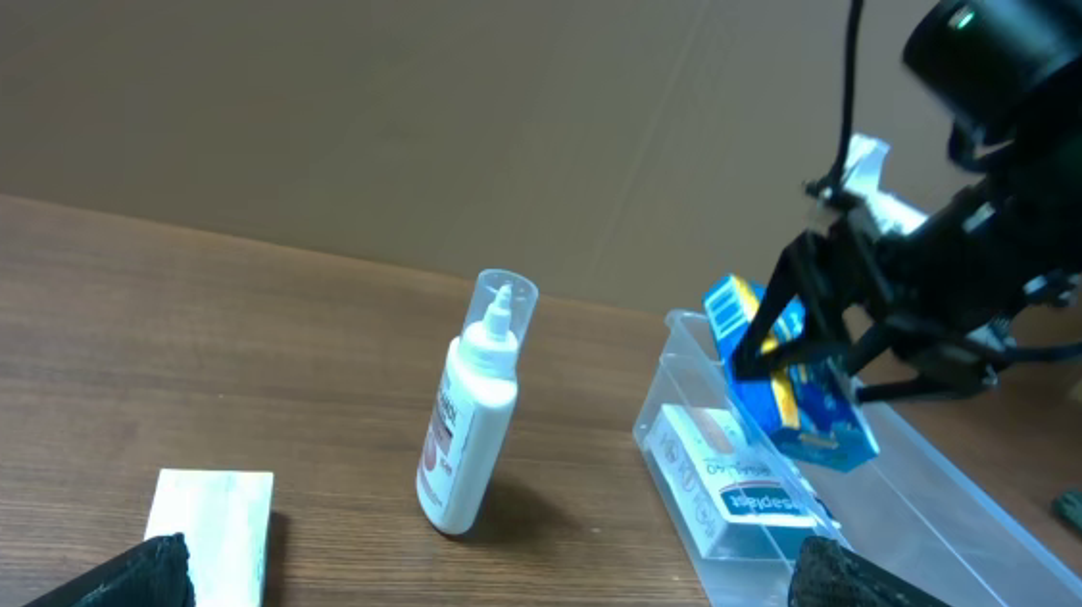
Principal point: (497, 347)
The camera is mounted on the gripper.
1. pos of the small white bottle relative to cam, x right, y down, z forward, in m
[-0.008, 0.020, 0.288]
